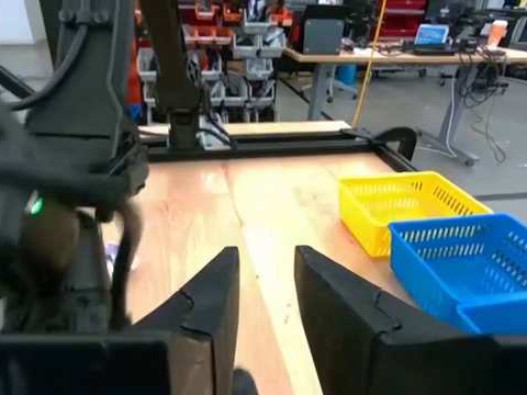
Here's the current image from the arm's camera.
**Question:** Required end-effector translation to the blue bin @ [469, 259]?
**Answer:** 266 millimeters right, then 154 millimeters down, then 264 millimeters forward

